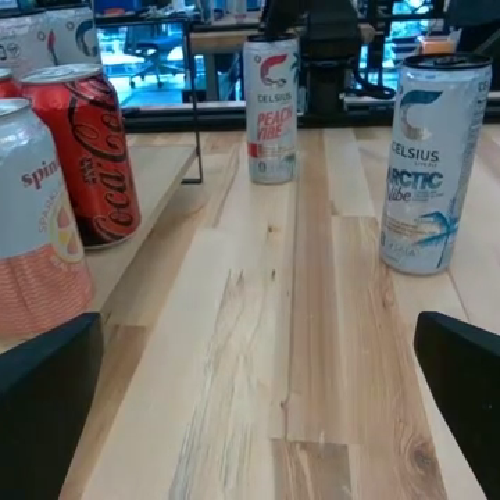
Operator: Edge to edge, how wide is the white can seen at (271, 53)?
Robot: Around 6 cm.
Operator: Longest visible extent of the white can seen at (271, 53)?
Robot: Around 16 cm.
